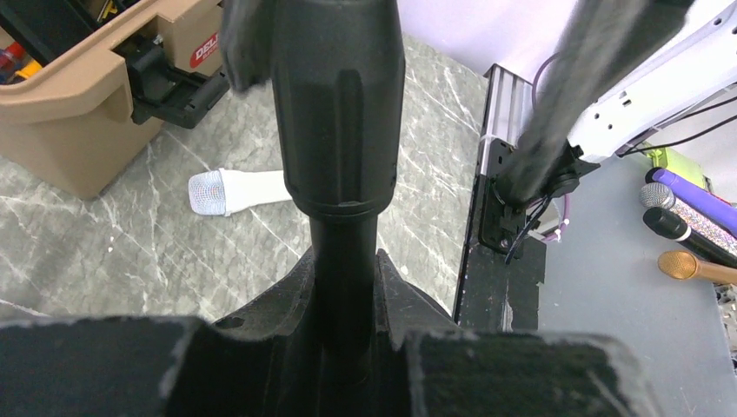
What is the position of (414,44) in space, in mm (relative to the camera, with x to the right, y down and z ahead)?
(83, -290, 653)

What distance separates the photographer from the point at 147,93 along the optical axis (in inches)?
11.12

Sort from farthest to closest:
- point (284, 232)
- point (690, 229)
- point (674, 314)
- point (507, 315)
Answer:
point (690, 229) > point (674, 314) > point (507, 315) > point (284, 232)

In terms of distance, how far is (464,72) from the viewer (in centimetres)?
67.1

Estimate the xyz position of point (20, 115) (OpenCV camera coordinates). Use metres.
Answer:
(-0.202, -0.055, 0.216)

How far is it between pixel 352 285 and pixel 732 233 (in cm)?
90.3

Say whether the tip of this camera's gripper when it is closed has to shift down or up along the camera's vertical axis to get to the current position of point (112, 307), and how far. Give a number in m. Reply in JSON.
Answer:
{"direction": "down", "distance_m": 0.068}

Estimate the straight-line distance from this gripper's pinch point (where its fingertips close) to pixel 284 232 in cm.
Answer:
28.2

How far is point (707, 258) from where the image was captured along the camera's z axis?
2.241 ft

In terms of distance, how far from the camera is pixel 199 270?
1.209 feet

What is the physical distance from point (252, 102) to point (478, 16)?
0.430m

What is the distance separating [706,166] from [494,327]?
2.405 feet

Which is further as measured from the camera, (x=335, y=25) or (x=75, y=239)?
(x=75, y=239)

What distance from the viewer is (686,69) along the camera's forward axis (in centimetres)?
35.0

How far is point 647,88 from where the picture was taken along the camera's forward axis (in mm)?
376

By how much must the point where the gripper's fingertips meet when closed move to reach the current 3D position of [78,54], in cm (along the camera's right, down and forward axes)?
(-17.4, -11.5, 8.2)

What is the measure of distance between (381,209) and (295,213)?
0.349 metres

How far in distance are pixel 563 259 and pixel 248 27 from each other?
0.588m

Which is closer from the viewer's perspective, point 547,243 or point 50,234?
point 50,234

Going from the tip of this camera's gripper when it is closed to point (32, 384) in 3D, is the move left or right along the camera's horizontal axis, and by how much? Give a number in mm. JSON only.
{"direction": "left", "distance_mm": 22}

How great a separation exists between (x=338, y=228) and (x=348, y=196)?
10 millimetres

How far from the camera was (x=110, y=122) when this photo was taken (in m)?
0.296

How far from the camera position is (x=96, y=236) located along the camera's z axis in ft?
1.141

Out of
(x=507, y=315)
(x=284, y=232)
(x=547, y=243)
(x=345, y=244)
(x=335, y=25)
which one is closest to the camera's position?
(x=335, y=25)

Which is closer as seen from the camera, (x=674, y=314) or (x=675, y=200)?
(x=674, y=314)

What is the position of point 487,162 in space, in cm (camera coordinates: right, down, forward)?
(18.6, -7.5, 58.4)

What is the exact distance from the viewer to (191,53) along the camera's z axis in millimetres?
375
